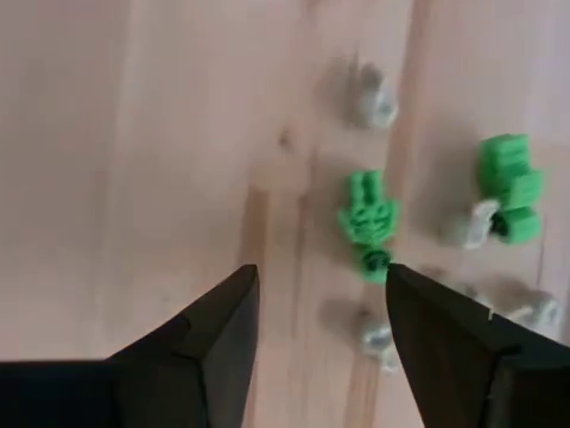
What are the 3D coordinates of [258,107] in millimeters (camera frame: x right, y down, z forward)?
(-8, -34, 122)

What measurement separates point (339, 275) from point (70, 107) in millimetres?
101

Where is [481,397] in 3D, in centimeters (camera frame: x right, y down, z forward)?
(3.2, 3.0, 6.1)

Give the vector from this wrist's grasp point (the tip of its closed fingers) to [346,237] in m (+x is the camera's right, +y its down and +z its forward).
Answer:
(0.007, -0.011, 0.017)

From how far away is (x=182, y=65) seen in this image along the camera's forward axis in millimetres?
121

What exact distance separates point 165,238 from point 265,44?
0.227ft

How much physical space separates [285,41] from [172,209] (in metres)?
0.064

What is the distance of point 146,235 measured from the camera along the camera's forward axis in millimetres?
124

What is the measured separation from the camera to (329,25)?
4.76 inches

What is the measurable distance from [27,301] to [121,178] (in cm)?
5.0

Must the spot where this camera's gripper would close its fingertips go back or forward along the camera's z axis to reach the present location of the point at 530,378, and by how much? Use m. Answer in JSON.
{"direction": "back", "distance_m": 0.058}

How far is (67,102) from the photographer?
120 mm

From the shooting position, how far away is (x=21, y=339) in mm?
126

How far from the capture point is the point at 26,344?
0.126m

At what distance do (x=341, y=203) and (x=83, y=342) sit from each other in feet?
0.315

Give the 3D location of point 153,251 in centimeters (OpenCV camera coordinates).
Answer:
(-4.2, 1.2, 12.5)

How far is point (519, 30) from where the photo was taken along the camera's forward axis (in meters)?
0.122

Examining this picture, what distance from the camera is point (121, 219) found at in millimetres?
124

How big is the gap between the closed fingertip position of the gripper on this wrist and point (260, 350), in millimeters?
39

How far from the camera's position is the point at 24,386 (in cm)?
3.5

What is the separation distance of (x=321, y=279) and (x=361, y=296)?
0.015m

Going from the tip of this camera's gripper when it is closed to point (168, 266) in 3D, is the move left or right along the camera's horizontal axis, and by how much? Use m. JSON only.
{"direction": "left", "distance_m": 0.051}
